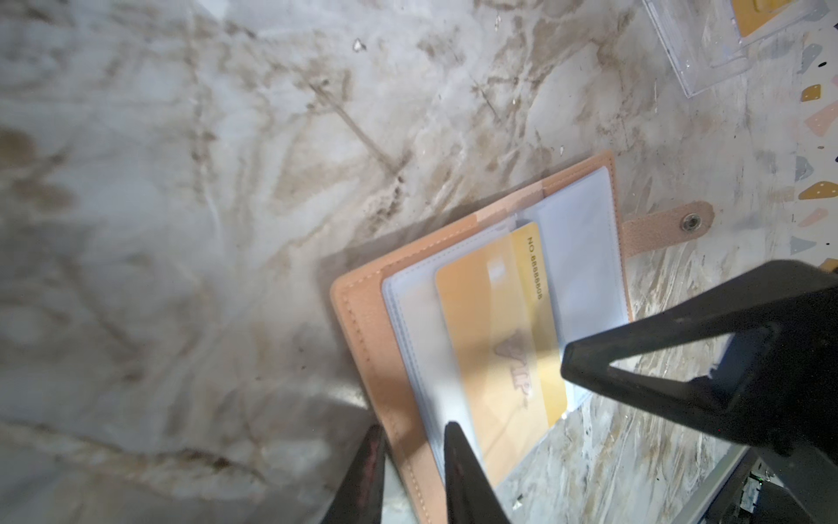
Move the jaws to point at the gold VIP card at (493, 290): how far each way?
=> right by 0.030 m, up by 0.031 m
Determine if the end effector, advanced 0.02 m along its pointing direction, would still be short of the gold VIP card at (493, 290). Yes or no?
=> yes
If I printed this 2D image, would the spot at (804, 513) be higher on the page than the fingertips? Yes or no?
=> no
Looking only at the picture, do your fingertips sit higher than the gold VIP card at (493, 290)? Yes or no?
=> no
